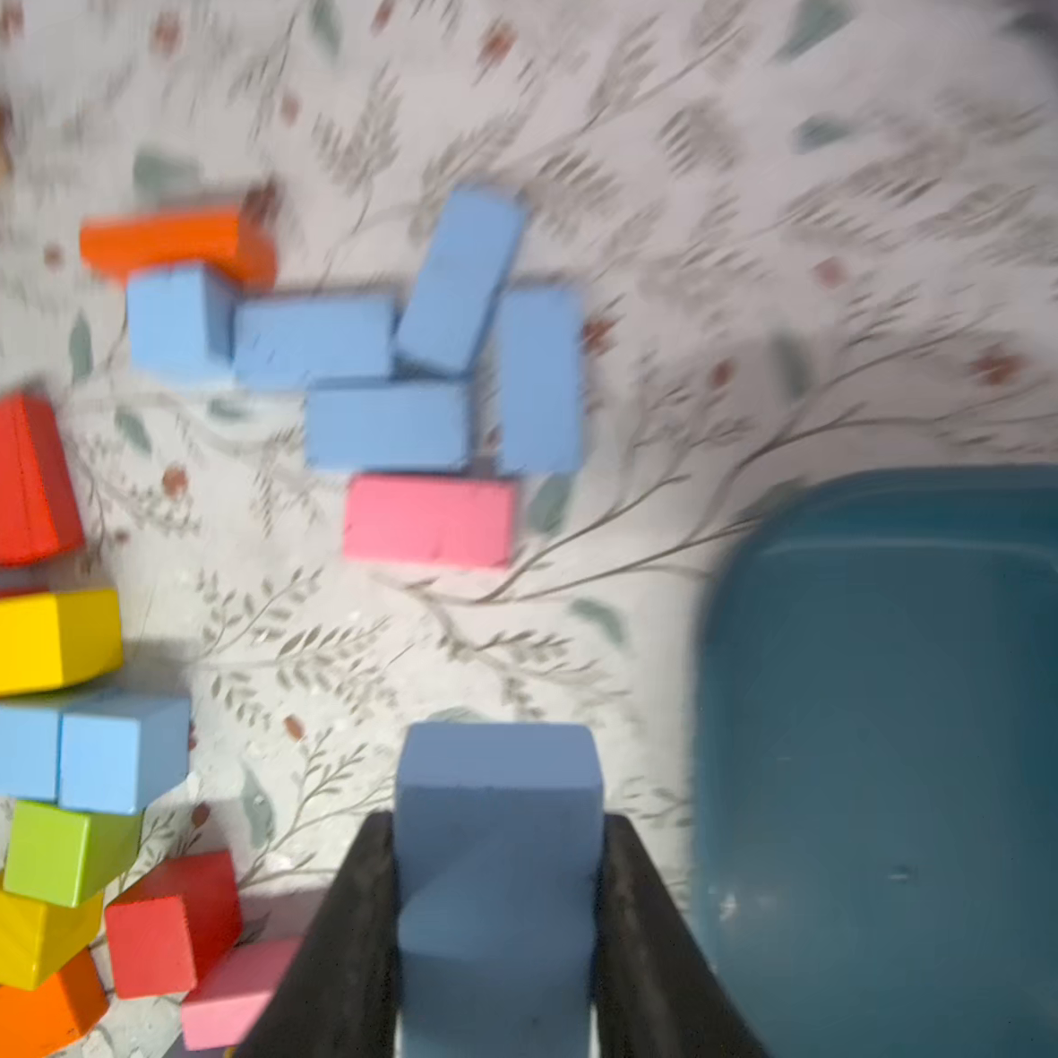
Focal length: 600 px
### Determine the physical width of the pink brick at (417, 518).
Around 2.9 cm, I'd say.

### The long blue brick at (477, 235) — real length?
I'd guess 6.7 cm.

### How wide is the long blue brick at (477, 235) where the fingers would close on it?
Something like 2.9 cm.

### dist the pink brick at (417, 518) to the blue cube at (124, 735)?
Straight line: 12.2 cm.

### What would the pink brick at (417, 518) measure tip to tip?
About 6.1 cm.

